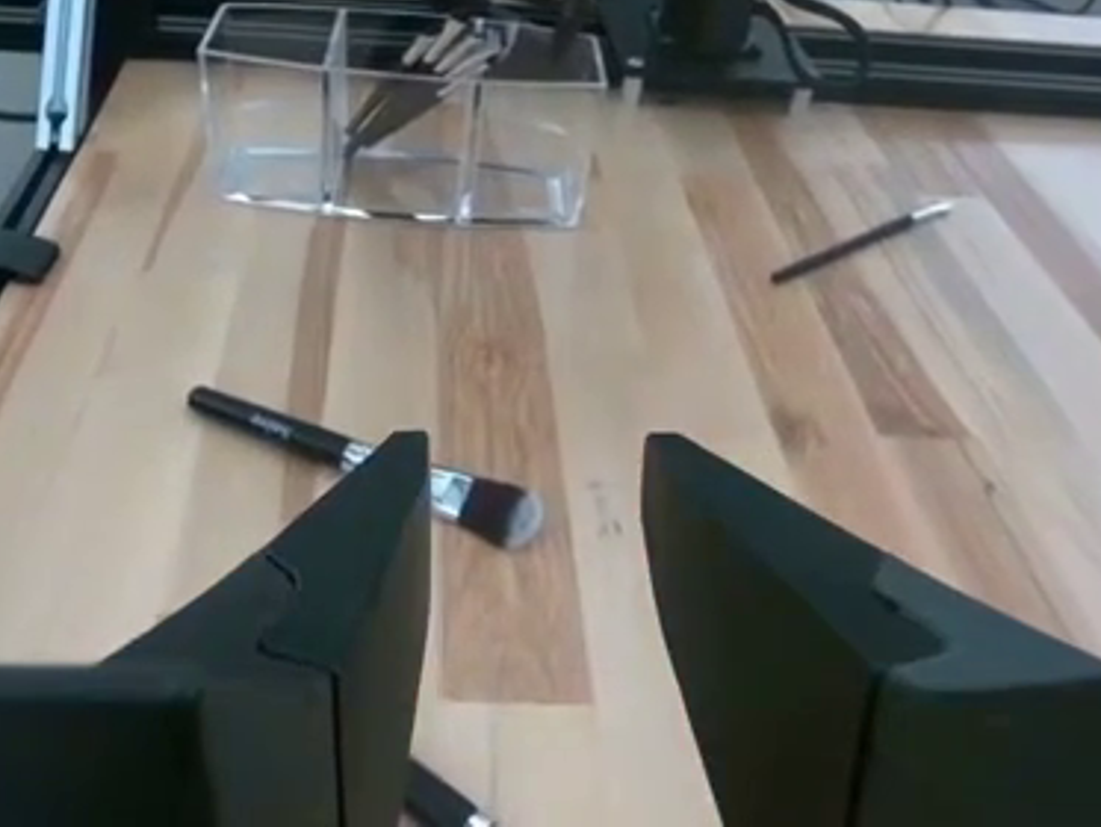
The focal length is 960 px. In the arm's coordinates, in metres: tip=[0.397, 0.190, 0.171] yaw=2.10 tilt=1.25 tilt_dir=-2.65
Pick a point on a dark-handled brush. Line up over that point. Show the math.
Dark-handled brush: pixel (497, 512)
Spot straight below the gripper: below the image
Gap right in the image ≈ 0.023 m
Gap up in the image ≈ 0.132 m
Image right, in the arm's axes = (cos(yaw), sin(yaw)) = (cos(2.10), sin(2.10)) = (-0.505, 0.863)
Image up, in the arm's axes = (-sin(yaw), cos(yaw)) = (-0.863, -0.505)
Move = gap right × image right + gap up × image up = 0.023 × (-0.505, 0.863) + 0.132 × (-0.863, -0.505) = (-0.126, -0.047) m
New position = tip + move = (0.397, 0.190) + (-0.126, -0.047) = (0.271, 0.143) m
Length of the move = √((-0.126)² + (-0.047)²) = 0.134 m
Lined up already (within 0.02 m)? 0.134 ≥ 0.02, so no
